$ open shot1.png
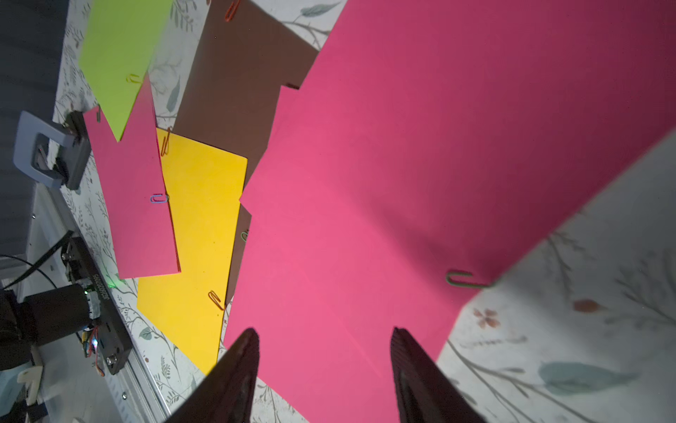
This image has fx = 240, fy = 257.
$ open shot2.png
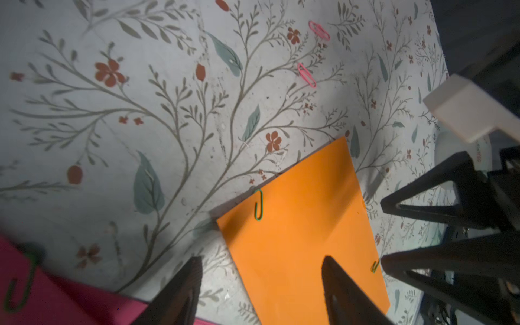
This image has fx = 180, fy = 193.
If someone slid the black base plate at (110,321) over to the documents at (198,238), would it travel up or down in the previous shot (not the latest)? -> up
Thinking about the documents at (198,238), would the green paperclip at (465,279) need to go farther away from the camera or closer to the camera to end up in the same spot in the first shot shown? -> farther
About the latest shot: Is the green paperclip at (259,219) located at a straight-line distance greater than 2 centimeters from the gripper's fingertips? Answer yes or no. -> yes
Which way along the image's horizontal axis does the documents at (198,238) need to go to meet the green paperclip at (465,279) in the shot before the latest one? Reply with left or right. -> right
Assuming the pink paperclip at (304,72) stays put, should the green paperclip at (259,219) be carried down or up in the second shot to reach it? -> up
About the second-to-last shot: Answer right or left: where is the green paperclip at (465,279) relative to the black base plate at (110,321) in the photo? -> right
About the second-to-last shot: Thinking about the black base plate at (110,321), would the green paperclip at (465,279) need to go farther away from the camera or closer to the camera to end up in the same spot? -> farther
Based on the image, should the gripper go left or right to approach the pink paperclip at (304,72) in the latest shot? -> right
